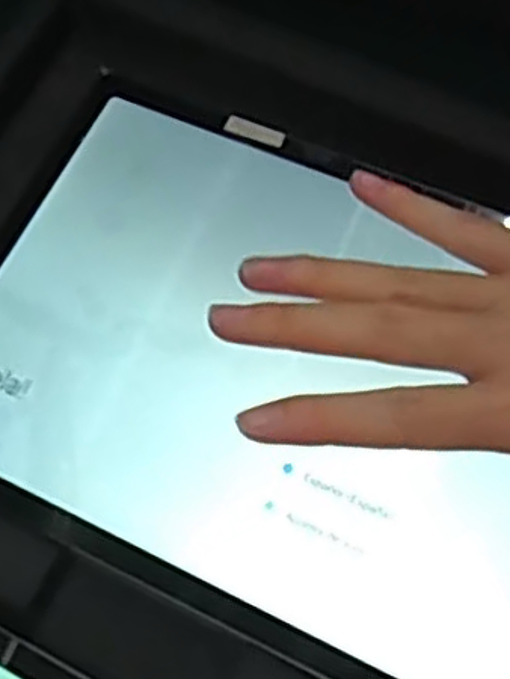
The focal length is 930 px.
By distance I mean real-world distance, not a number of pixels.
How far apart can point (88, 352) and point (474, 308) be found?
13.4 centimetres

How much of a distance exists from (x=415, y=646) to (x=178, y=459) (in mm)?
92

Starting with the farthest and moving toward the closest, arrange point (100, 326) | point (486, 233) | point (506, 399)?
point (100, 326) → point (486, 233) → point (506, 399)

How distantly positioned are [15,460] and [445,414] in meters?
0.146

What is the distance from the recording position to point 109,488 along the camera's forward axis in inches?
12.00

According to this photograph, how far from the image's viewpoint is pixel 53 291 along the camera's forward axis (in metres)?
0.331

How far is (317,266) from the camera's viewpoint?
0.272m

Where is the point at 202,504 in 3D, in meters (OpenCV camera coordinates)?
(-0.017, 0.052, 0.303)

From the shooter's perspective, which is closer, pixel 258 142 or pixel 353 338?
pixel 353 338

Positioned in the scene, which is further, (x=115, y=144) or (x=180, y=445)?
(x=115, y=144)

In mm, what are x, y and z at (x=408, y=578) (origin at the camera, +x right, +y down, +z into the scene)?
(47, 72, 289)

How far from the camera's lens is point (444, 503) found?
0.293 metres

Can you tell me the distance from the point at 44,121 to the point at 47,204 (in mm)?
41

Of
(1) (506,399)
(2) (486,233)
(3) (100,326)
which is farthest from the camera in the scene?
(3) (100,326)

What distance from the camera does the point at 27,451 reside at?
311mm

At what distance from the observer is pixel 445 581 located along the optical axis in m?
0.287

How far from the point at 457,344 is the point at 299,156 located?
120 millimetres

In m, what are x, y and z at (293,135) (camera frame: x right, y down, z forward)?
(0.015, -0.078, 0.348)

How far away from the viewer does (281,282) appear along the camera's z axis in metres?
0.270

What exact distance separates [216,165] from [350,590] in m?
0.160

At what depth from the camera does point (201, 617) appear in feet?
0.946

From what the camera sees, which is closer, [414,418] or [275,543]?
[414,418]

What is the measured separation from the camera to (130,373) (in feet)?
1.044
